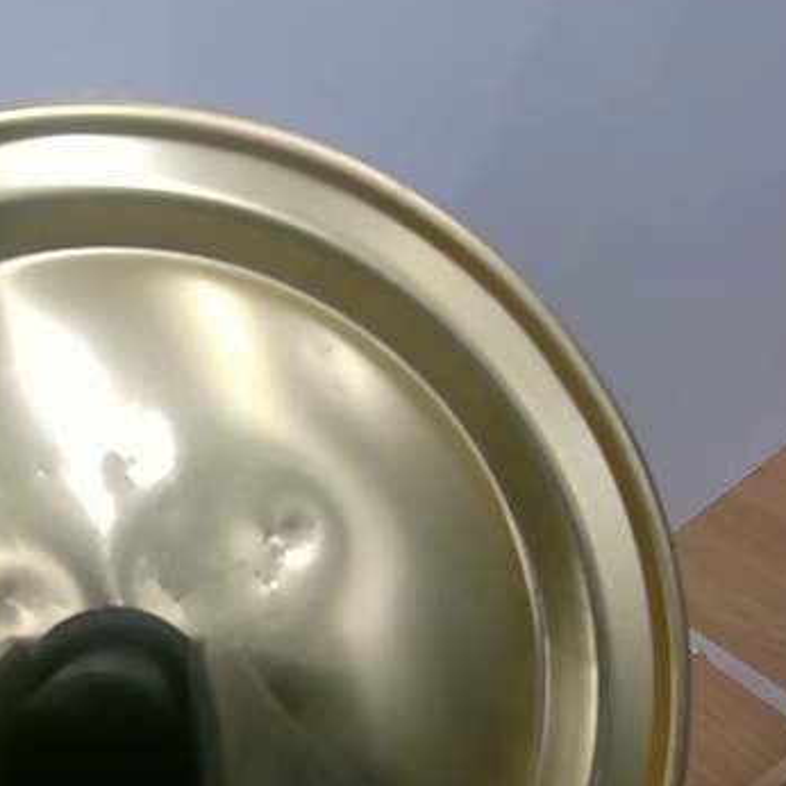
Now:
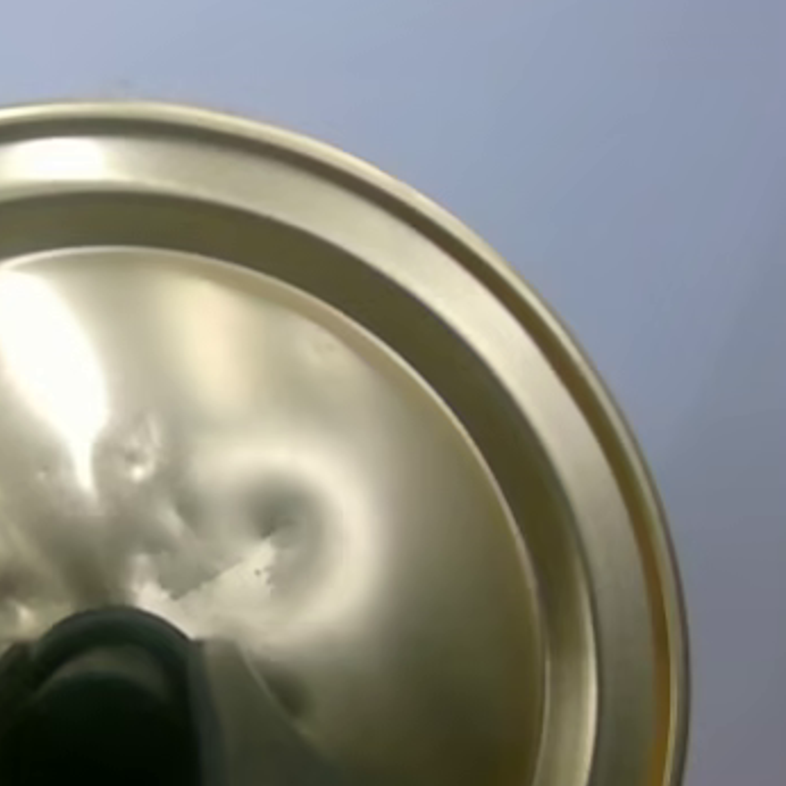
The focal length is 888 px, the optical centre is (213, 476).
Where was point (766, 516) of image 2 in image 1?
[562, 267]
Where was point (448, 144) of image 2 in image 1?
out of view
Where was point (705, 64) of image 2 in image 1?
out of view
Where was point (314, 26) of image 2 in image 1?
out of view
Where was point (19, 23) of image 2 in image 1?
out of view
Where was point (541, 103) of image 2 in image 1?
out of view
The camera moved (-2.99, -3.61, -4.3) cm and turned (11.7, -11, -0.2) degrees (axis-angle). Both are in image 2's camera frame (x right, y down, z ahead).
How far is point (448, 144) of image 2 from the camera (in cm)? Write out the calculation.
Same point in image 1: out of view, so can't triangulate
Estimated depth ≈ 34.5 cm
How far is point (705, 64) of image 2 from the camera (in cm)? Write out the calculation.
Same point in image 1: out of view, so can't triangulate
Estimated depth ≈ 36.6 cm
